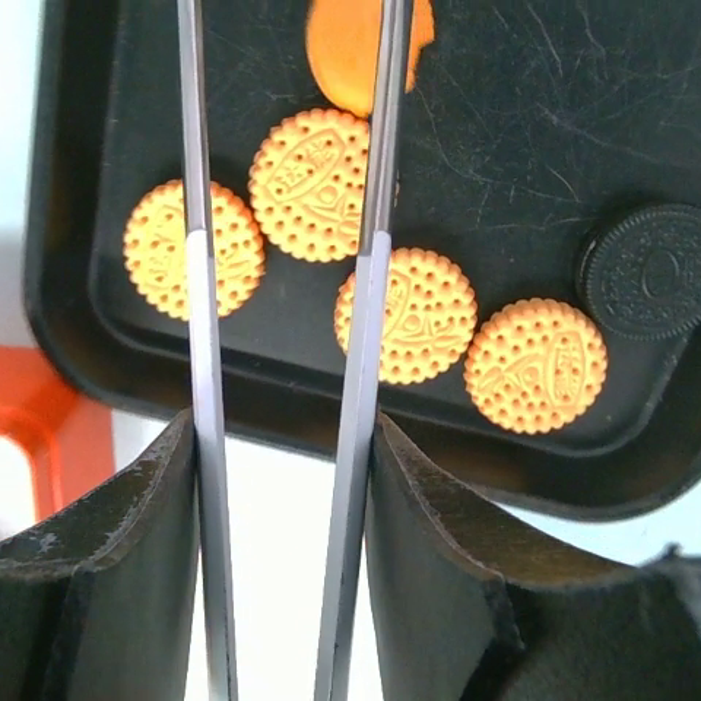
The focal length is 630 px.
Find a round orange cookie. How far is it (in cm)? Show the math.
Position in the image: (538, 357)
Opposite edges: (497, 424), (574, 309)
Apparent size = √((574 − 497)² + (424 − 309)²) = 138 px
Actual size ≈ 4.8 cm
Depth = focal length × actual size ÷ apparent size = 630 × 4.8 ÷ 138 = 21.9 cm
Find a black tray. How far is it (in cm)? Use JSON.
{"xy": [593, 108], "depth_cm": 19.5}
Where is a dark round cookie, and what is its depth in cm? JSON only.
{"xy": [657, 259], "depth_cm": 19.8}
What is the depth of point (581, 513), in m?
0.223
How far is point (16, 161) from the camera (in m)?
0.218
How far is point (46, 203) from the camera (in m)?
0.198
